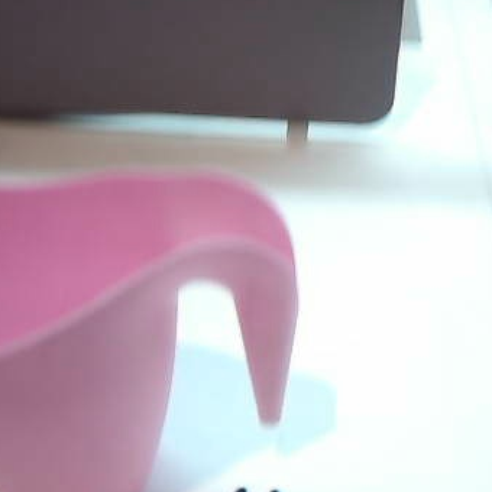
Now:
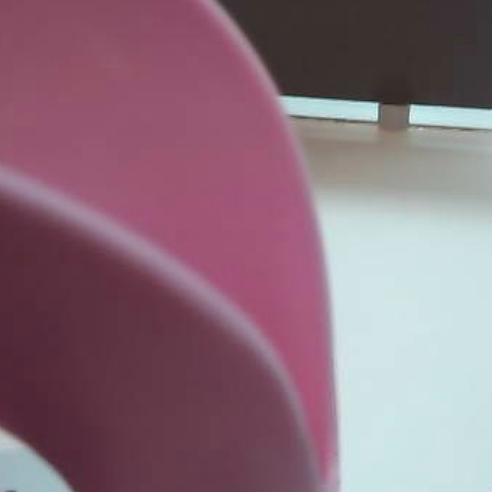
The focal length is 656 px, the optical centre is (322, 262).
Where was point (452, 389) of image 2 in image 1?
[339, 303]
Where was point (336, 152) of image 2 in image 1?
[260, 159]
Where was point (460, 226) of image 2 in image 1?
[343, 208]
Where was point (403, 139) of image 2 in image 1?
[303, 147]
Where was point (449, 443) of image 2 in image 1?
[338, 329]
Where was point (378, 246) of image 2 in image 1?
[293, 224]
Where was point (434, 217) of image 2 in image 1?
[327, 203]
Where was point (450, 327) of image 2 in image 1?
[338, 270]
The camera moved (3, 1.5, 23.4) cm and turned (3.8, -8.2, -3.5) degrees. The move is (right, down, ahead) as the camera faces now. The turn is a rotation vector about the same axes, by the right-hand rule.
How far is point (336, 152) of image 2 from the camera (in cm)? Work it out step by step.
In image 1: (260, 159)
Lens distortion: small
With the camera's turn undone = (260, 159) rotated by (-3.8, 8.2, 3.5) degrees = (359, 203)
Parallax in y = 203 - 152 = 51 px
Pixels from centre = 203 - 262 = -59 px
Depth = (focal length * move down - pixels from centre * move ahead) / parallax = (656 * 1.5 - (-59) * 23.4) / 51 = (984 - (-1380.6)) / 51 = 2364.6 / 51 = 46.4 cm
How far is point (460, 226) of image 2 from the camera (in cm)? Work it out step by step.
In image 1: (343, 208)
Lens distortion: small
With the camera's turn undone = (343, 208) rotated by (-3.8, 8.2, 3.5) degrees = (440, 255)
Parallax in y = 255 - 226 = 29 px
Pixels from centre = 255 - 262 = -7 px
Depth = (focal length * move down - pixels from centre * move ahead) / parallax = (656 * 1.5 - (-7) * 23.4) / 29 = (984 - (-163.8)) / 29 = 1147.8 / 29 = 39.6 cm
